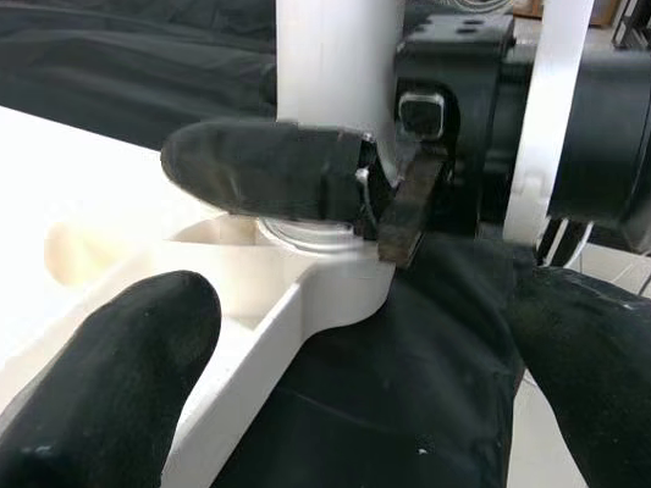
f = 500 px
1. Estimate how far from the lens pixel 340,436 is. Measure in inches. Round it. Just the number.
8
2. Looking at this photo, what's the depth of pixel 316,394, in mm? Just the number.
209
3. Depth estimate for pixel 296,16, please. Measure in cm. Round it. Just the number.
15
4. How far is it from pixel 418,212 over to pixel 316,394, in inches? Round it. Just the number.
5
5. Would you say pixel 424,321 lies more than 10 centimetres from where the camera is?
yes
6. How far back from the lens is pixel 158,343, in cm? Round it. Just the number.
7
